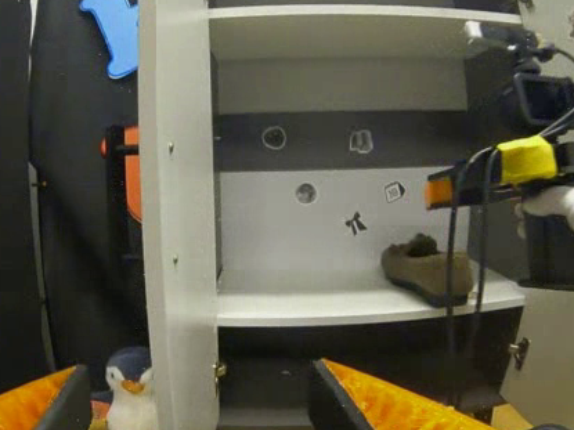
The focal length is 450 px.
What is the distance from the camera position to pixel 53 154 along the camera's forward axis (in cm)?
124.8

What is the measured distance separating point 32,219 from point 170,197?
3.967 ft

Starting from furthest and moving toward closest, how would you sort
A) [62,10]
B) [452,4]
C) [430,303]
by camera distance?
[62,10] → [452,4] → [430,303]

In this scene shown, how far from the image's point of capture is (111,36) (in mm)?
1221

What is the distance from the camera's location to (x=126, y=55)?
1235 mm

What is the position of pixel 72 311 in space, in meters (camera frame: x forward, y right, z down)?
(1.349, -0.711, 0.393)

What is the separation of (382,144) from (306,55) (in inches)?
9.05

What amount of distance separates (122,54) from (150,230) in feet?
3.917

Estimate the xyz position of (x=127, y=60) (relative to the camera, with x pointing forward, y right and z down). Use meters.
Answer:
(1.237, -0.485, -0.550)

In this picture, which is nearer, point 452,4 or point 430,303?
point 430,303

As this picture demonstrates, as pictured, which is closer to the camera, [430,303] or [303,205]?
[430,303]

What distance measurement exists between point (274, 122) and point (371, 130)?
0.181 m

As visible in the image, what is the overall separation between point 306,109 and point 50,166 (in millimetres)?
915

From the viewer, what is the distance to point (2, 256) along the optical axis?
3.464 ft

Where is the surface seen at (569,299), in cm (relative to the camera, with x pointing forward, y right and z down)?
(46.4, 35.8, 12.5)

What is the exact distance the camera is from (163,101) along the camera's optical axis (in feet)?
0.942

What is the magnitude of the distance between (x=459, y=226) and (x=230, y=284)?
44.8 centimetres

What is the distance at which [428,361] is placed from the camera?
27.71 inches

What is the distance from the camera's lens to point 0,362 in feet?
3.356

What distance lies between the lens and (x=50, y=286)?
132.5cm

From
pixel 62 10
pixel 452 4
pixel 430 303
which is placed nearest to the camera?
pixel 430 303

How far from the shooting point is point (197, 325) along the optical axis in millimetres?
406

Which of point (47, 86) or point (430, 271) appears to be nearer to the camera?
point (430, 271)
